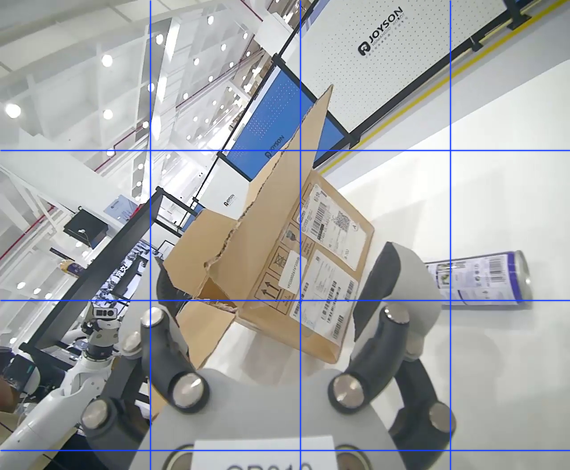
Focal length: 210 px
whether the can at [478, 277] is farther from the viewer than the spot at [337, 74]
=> no
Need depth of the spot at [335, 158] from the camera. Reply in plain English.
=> About 2622 mm.
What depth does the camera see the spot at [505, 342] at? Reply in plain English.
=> About 164 mm.
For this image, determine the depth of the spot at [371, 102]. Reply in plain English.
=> That's 2033 mm.
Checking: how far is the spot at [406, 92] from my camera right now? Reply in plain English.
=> About 1868 mm from the camera.
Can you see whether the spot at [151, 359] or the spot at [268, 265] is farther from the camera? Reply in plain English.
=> That's the spot at [268, 265].
